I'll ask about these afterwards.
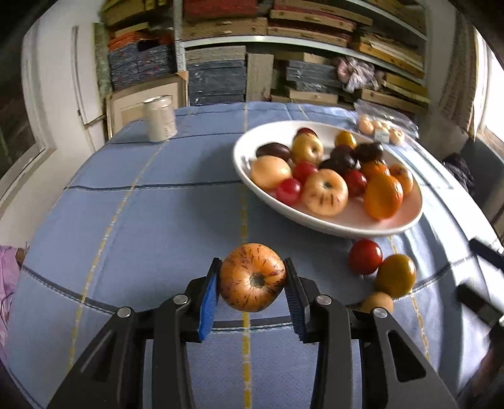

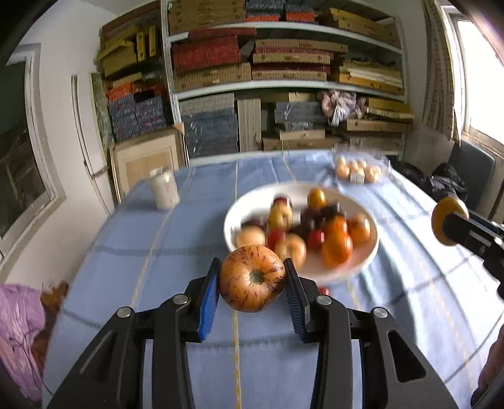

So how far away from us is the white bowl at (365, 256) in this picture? 237 millimeters or so.
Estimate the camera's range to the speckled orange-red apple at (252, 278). About 100 millimeters.
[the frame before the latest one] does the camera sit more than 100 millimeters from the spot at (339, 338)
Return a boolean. false
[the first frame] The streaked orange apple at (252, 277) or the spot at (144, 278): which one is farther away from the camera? Probably the spot at (144, 278).
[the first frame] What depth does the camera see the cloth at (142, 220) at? It's roughly 191 millimeters from the lens.
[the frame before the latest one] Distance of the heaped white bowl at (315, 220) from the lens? Maybe 143 millimeters.
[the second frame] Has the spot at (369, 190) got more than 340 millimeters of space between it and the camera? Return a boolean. true
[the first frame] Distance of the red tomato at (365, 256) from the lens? It's roughly 135 millimeters from the lens.
